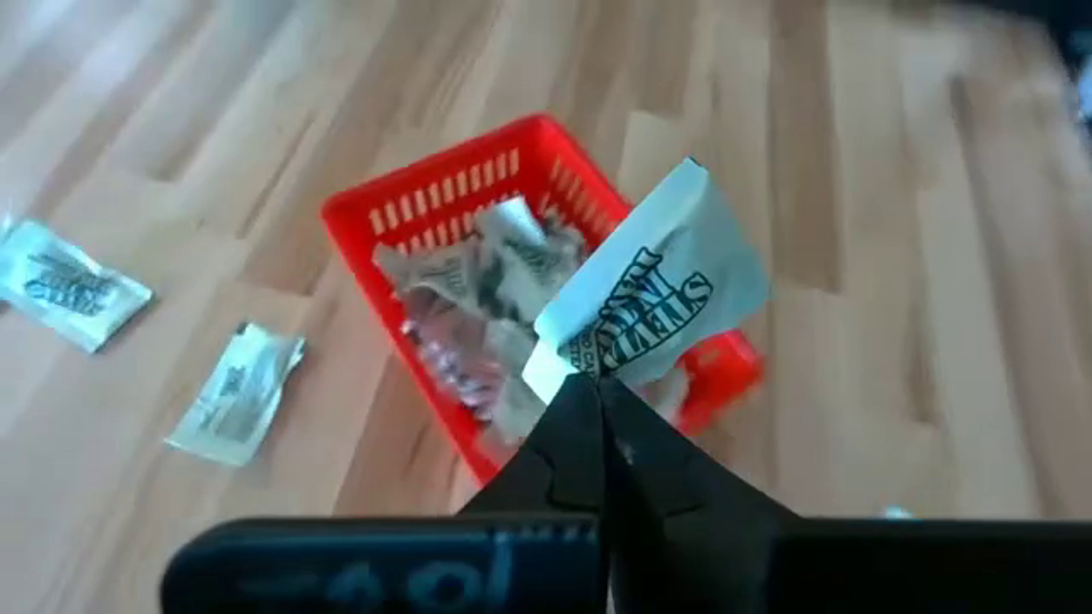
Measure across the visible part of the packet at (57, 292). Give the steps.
Physical span ≈ 3.5 cm
Edges: (41, 320), (82, 251)
Span in the image = √((82 − 41)² + (320 − 251)²) = 80 px
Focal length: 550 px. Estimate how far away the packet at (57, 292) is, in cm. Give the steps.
Distance from the camera = focal length × physical span ÷ span in the image = 550 × 3.5 ÷ 80 = 24.1 cm
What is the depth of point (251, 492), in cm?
22.3
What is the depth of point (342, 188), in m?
0.297
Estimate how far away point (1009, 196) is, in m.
0.357
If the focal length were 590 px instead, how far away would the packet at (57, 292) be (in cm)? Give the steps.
Distance from the camera = focal length × physical span ÷ span in the image = 590 × 3.5 ÷ 80 = 25.8 cm
